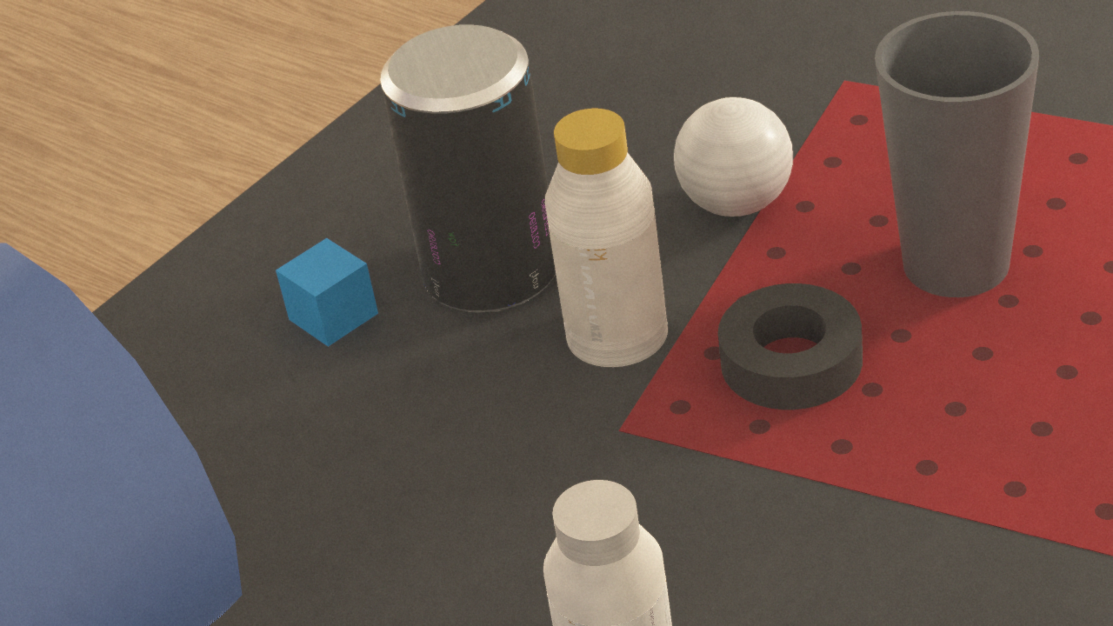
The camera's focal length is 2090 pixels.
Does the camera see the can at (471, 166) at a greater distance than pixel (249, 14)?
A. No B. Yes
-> A
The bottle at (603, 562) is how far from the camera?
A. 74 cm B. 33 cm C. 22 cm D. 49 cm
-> A
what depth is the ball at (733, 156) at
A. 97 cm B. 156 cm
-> A
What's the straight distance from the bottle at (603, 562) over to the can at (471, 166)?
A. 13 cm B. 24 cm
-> B
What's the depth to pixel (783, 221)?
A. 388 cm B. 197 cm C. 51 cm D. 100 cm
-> D
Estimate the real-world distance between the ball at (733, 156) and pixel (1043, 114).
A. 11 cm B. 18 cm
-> B
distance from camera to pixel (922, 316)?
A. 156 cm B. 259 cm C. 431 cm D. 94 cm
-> D
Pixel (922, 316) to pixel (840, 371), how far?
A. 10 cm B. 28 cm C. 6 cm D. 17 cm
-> C
